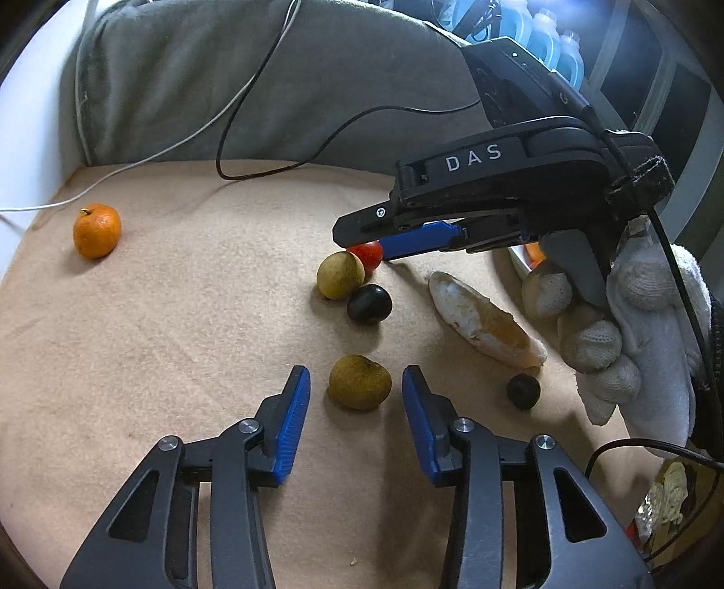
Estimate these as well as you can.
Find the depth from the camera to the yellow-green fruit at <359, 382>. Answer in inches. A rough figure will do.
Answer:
roughly 5 inches
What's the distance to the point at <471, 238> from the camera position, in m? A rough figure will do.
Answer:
roughly 0.17 metres
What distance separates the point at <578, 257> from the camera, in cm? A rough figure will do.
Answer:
roughly 9 centimetres
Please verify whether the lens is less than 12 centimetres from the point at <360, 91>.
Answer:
no
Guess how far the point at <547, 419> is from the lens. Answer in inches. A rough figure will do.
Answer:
roughly 6 inches
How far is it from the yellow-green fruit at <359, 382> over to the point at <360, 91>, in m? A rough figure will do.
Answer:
roughly 0.26 metres
